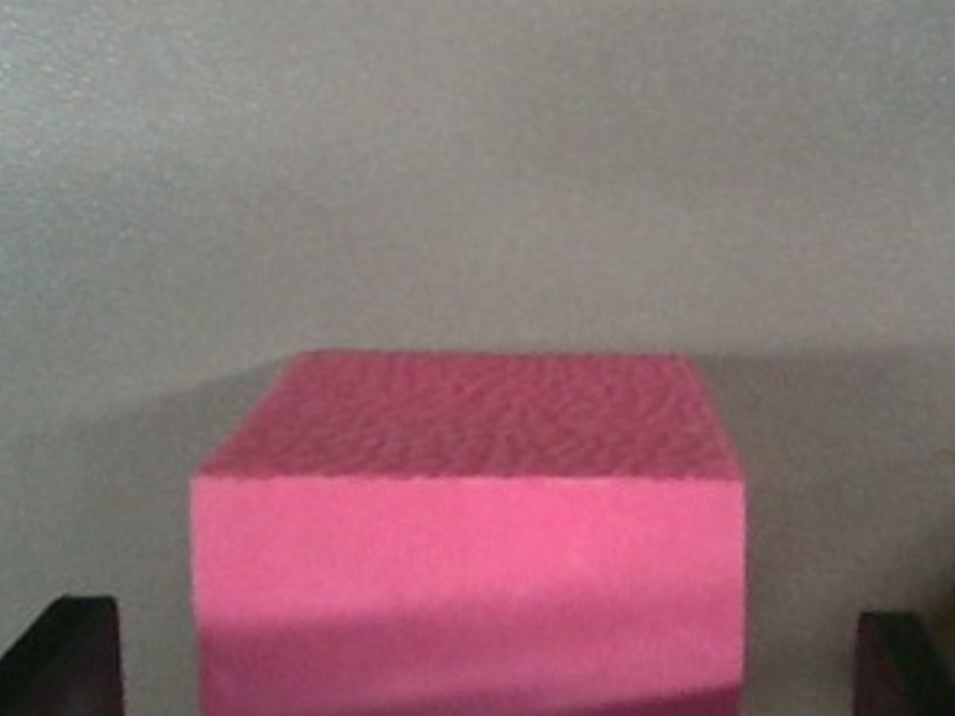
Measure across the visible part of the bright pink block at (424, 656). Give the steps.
True span ~ 5.9 cm
Edges: (198, 656), (743, 656)
Span in pixels = 743 - 198 = 545 px
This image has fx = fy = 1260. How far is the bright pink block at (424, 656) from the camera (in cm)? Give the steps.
Distance from the camera = focal length * true span / span in pixels = 1260 * 5.9 / 545 = 13.6 cm
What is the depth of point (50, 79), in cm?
18.7
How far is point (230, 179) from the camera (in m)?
0.188
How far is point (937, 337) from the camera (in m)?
0.193
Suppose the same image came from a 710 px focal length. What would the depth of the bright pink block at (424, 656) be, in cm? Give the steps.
Distance from the camera = focal length * true span / span in pixels = 710 * 5.9 / 545 = 7.7 cm
